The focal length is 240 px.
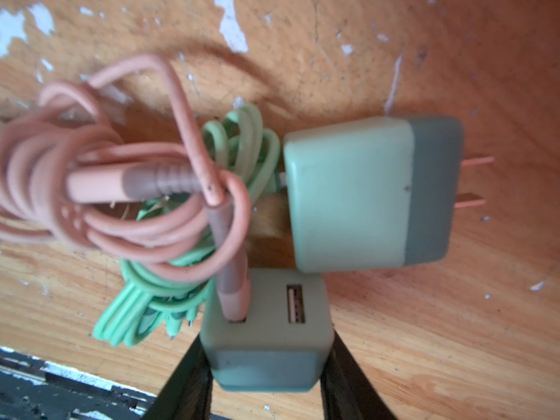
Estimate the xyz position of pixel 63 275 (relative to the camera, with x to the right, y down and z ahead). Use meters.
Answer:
(-0.097, 0.027, 0.101)

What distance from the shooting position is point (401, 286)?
4.40 inches

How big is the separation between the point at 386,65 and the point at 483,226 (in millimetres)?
75

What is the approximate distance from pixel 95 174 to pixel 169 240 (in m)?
0.022

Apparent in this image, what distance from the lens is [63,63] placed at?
0.233 ft

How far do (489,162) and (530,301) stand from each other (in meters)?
0.074

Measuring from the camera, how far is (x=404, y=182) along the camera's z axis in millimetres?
64

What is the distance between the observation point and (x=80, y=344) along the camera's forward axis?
117mm

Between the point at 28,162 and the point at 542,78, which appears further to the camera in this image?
the point at 542,78

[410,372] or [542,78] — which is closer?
[542,78]

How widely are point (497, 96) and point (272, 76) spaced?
76 mm

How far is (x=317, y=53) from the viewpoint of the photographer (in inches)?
2.94

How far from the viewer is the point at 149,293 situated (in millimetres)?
70

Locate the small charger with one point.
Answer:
(267, 328)

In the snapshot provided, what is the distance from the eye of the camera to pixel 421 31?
74 millimetres

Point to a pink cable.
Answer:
(84, 189)

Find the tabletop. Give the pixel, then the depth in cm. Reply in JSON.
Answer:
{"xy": [467, 328], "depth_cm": 12.4}

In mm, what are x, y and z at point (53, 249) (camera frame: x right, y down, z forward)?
(-97, 16, 96)

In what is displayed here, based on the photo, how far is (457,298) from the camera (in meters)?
0.116

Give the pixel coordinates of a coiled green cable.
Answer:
[143,309]

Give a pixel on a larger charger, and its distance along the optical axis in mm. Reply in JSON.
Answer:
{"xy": [368, 195], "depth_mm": 65}

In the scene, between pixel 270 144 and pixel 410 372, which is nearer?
pixel 270 144
